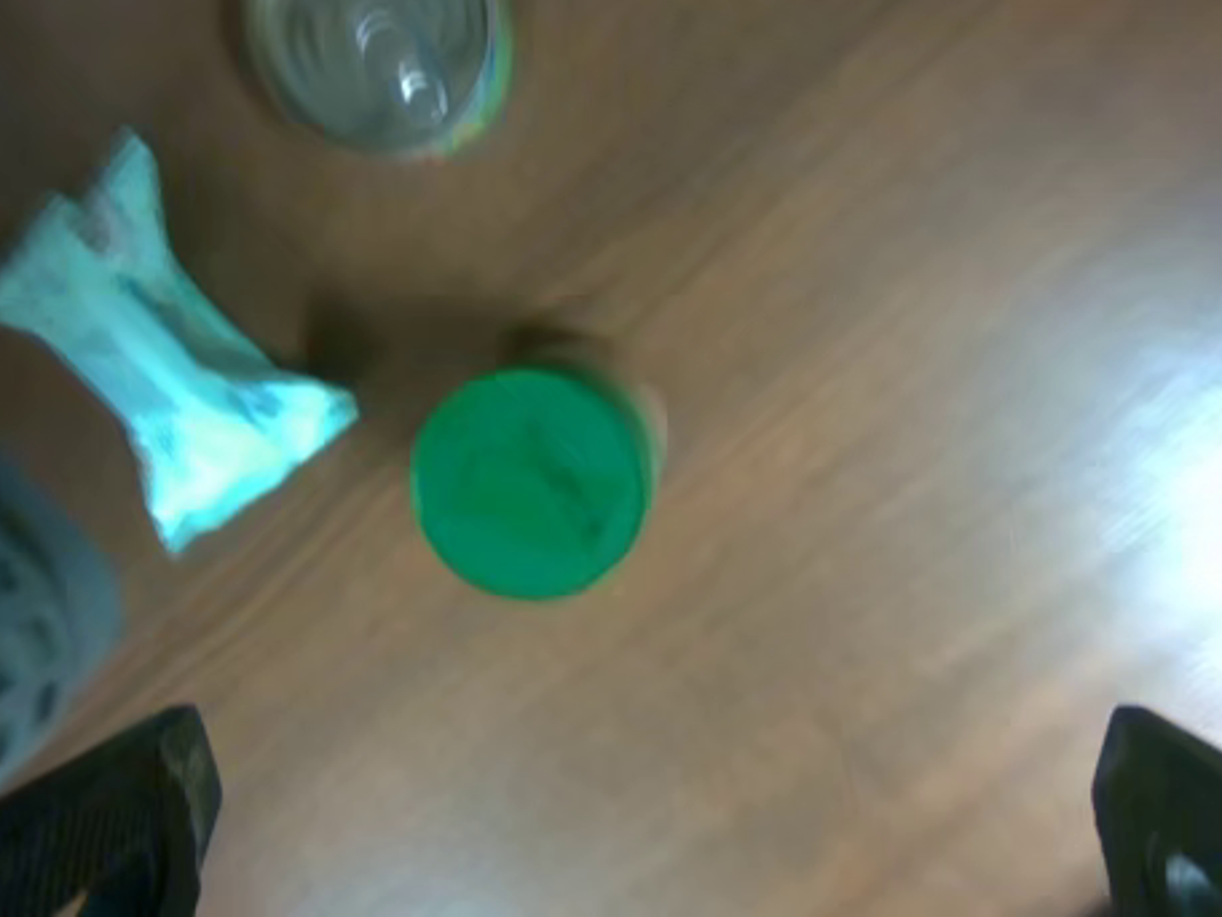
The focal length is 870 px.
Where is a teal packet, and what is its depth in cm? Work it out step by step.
Position in the image: (229, 419)
Endpoints: (41, 217), (278, 484)
Size in pixels = √((278 − 41)² + (484 − 217)²) = 357 px
True size ≈ 11.6 cm
Distance from the camera = focal length × true size / size in pixels = 870 × 11.6 / 357 = 28.3 cm
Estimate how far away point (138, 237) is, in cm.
29.2
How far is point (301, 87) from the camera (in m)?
0.27
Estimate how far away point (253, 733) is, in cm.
35.5
